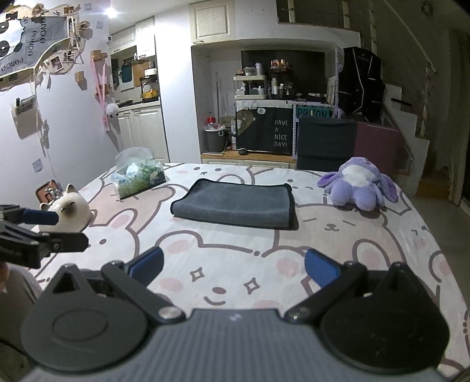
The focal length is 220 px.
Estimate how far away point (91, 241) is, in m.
0.470
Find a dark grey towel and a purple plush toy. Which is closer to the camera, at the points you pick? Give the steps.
Dark grey towel: pixel (213, 202), depth ≈ 57.8 cm
Purple plush toy: pixel (354, 183), depth ≈ 52.5 cm
Comparison: 52.5 < 57.8
Closer to the camera: purple plush toy
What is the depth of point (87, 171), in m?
1.059
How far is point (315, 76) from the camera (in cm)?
207.1
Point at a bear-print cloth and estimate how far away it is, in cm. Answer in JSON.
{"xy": [216, 266], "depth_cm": 40.4}
